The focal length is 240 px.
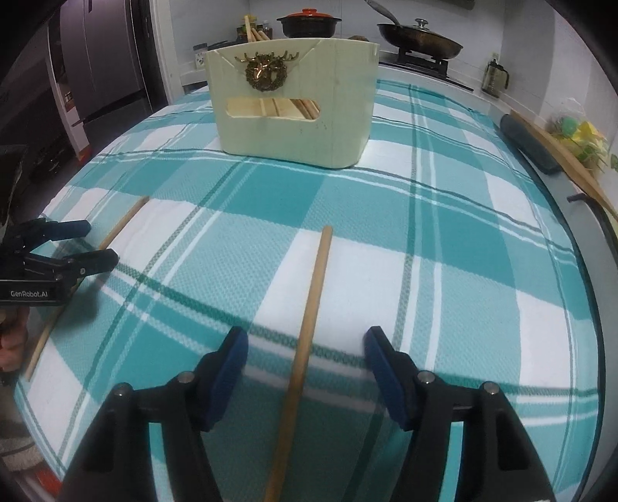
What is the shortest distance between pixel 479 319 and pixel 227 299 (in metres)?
0.159

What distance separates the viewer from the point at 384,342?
9.5cm

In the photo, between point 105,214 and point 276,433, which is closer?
point 276,433

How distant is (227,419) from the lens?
9.6 cm

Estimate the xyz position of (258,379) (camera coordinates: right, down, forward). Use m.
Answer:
(-0.023, 0.057, 0.108)

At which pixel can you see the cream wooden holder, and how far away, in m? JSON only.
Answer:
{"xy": [294, 104], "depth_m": 0.168}

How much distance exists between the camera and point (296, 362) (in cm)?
11.3

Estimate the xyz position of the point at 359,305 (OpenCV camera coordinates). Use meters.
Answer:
(0.031, 0.022, 0.131)

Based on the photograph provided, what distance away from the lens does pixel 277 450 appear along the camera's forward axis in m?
0.087

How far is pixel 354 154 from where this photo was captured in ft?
0.668

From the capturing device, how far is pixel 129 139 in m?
0.324

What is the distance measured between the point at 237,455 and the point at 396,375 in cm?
8.4

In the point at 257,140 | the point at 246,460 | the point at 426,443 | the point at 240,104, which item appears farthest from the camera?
the point at 257,140

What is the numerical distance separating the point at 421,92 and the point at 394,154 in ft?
1.485

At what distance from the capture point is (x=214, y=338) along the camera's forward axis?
0.120 metres

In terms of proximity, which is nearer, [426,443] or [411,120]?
[426,443]

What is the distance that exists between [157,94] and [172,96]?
0.072 metres

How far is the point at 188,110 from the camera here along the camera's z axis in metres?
0.378
